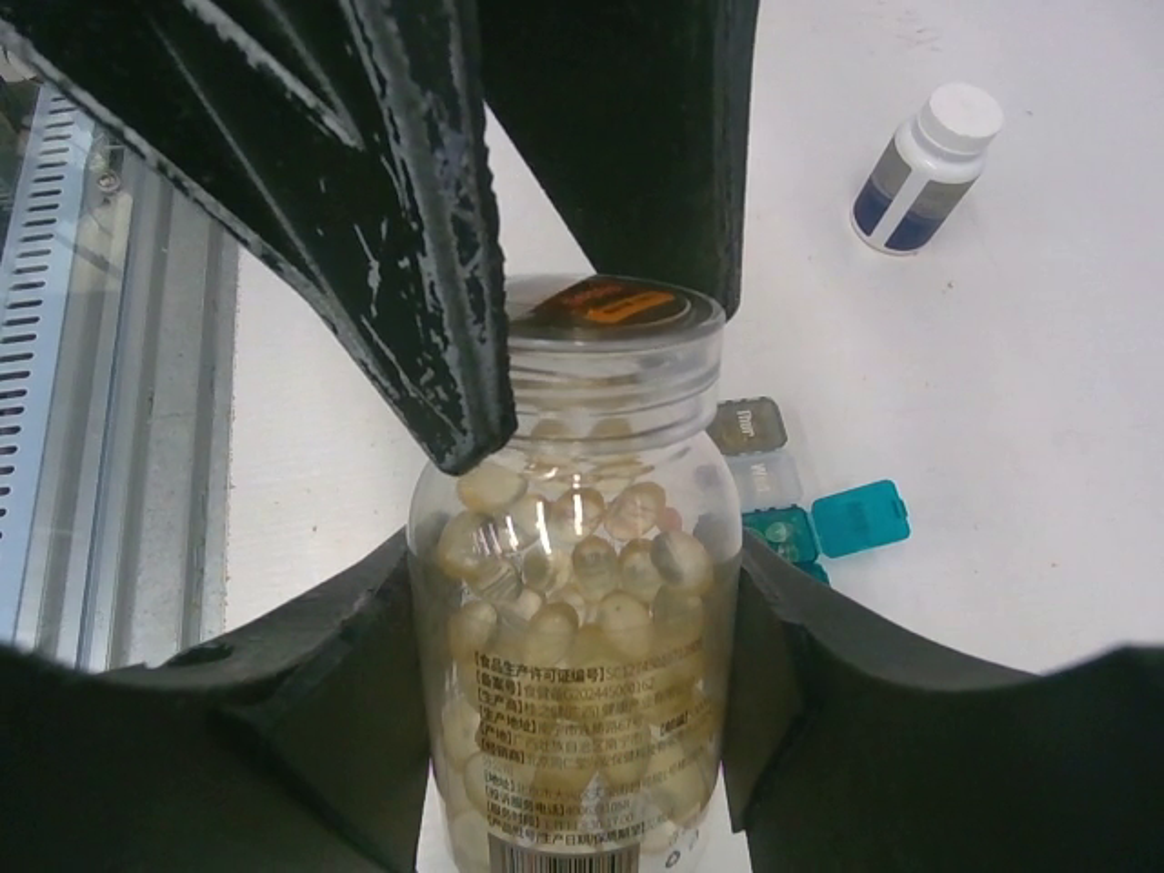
> how wide is the white bottle at 932,162, more than 10 centimetres? Yes or no?
no
> How much distance separates the camera from the white bottle at 932,162, in cm? Round it. Spell it out.
thirty-seven centimetres
